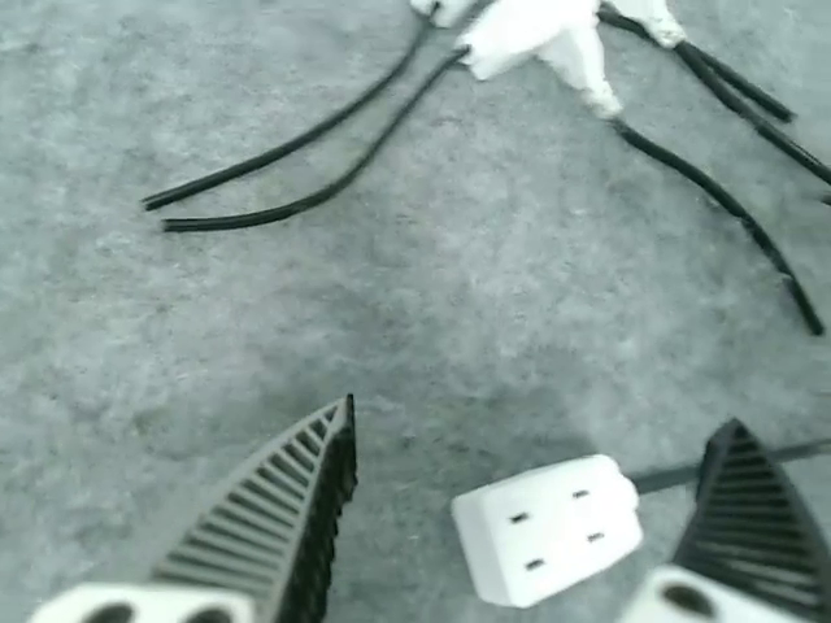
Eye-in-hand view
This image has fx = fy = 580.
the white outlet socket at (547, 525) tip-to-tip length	5.3 cm
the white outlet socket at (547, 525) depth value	15.8 cm
